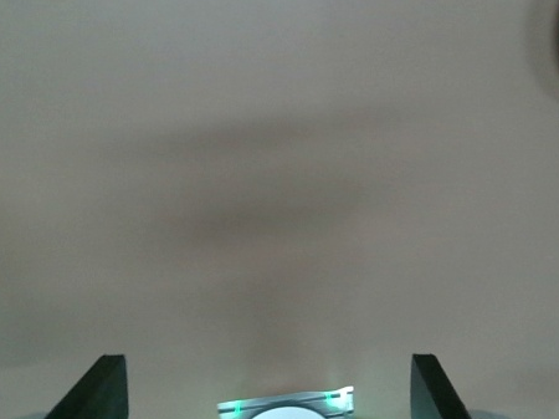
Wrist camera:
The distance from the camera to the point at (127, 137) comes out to 22in.
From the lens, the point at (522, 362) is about 28in away.
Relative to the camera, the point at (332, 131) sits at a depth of 22in.
